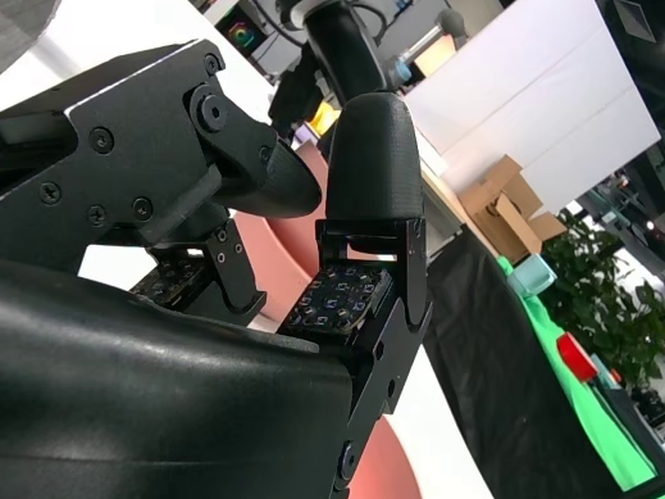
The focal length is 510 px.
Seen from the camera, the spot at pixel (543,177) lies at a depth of 2.4 m.
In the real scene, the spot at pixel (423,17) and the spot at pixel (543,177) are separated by 1.6 m, point to point.
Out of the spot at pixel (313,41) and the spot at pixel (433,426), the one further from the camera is the spot at pixel (433,426).
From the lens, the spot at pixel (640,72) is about 3.8 m away.
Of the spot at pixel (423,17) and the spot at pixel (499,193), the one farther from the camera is the spot at pixel (423,17).
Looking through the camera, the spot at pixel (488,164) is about 2.4 m away.
